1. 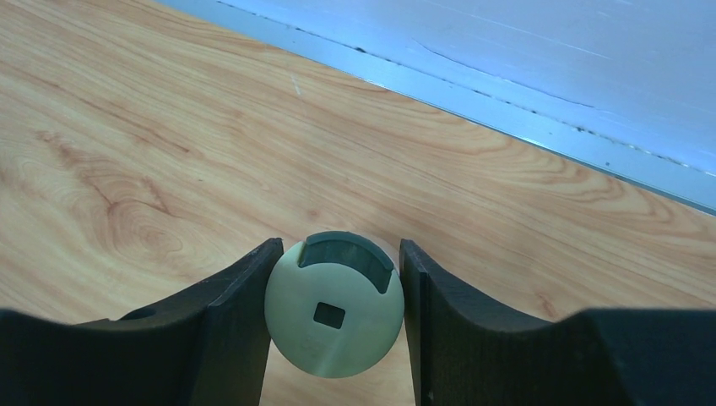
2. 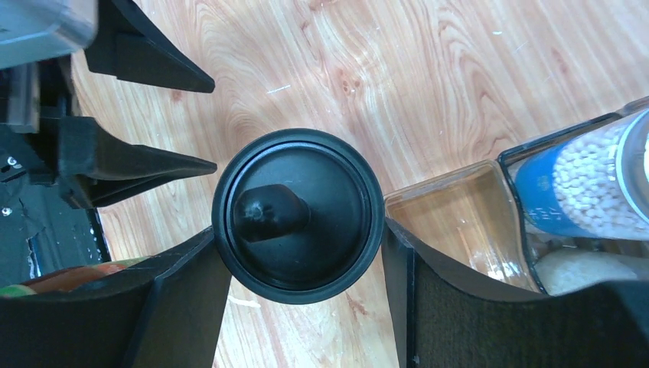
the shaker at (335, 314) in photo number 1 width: 0.04 metres
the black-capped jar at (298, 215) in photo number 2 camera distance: 0.09 metres
